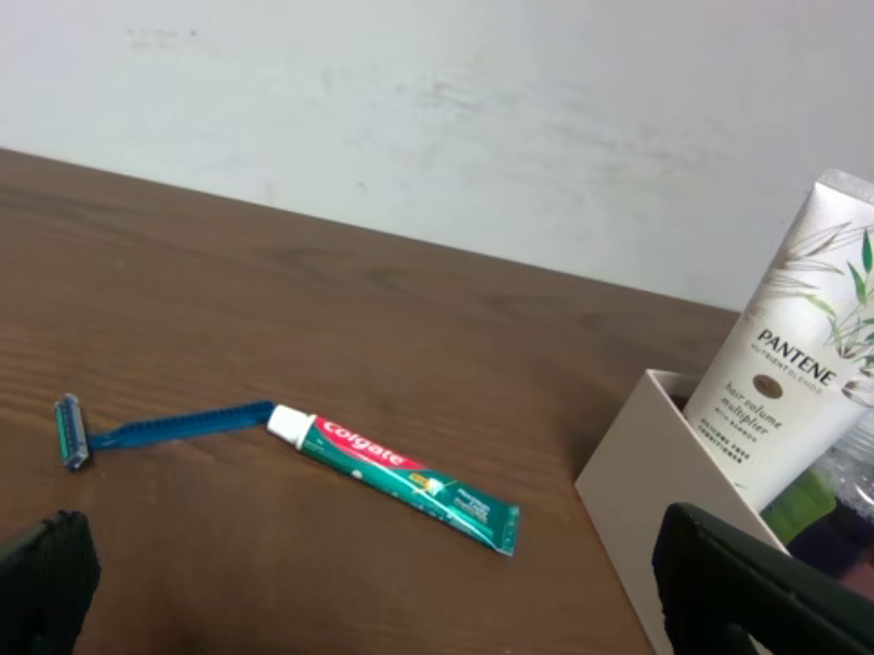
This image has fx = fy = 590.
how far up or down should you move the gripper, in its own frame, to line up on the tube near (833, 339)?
The up/down move of the end effector in its own frame that lines it up with the tube near (833, 339) is 0.034 metres down.
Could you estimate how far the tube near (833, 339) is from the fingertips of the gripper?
It's 0.236 metres.
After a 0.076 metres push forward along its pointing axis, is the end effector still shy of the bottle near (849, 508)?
yep
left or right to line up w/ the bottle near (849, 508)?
I'm going with right.
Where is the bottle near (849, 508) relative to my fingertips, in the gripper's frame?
You'd move 0.212 metres right, 0.110 metres down and 0.124 metres forward.
